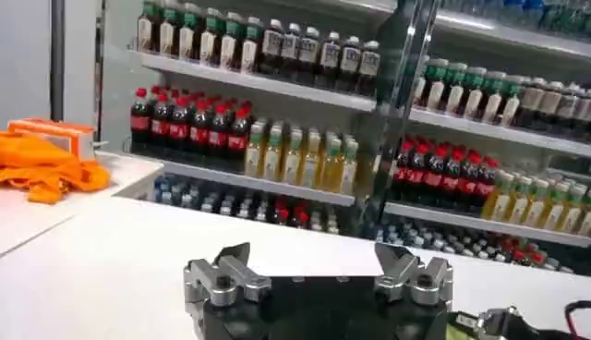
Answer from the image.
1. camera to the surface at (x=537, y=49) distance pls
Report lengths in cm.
117.5
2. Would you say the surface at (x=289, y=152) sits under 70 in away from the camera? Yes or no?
Yes
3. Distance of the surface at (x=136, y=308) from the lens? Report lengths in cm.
34.9
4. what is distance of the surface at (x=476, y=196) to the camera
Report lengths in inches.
47.6
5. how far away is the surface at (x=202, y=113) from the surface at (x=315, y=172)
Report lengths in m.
0.471
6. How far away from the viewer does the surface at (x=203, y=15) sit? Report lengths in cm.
107.1
